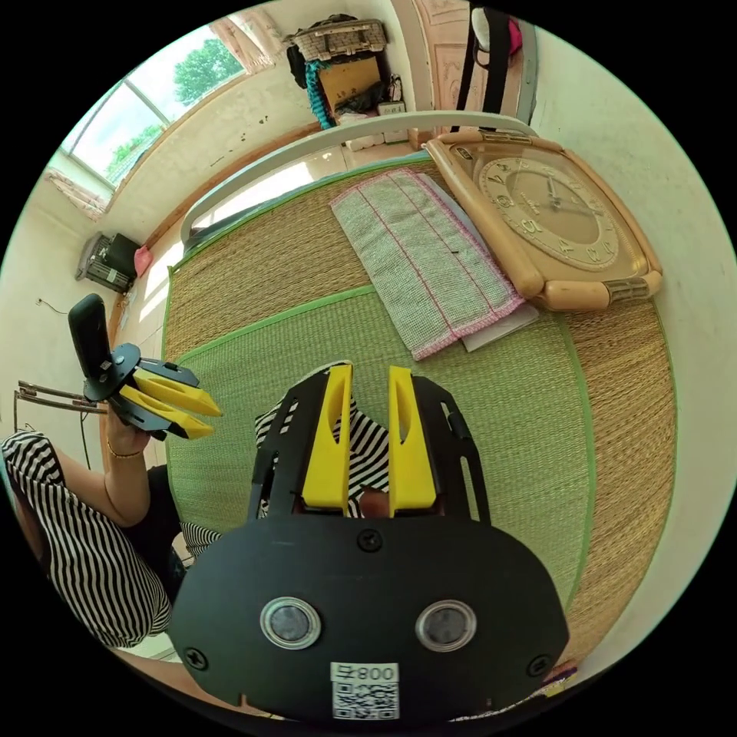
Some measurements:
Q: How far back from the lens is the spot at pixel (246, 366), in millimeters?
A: Depth: 373 mm.
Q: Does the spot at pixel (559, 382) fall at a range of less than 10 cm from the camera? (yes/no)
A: No
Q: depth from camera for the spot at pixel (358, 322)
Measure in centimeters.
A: Estimated at 34.3 cm.
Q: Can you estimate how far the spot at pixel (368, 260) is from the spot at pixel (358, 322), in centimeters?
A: About 11.5 cm.
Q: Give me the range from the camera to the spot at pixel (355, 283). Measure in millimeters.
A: It's roughly 357 mm from the lens.
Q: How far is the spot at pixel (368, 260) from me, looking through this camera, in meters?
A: Close to 0.346 m.
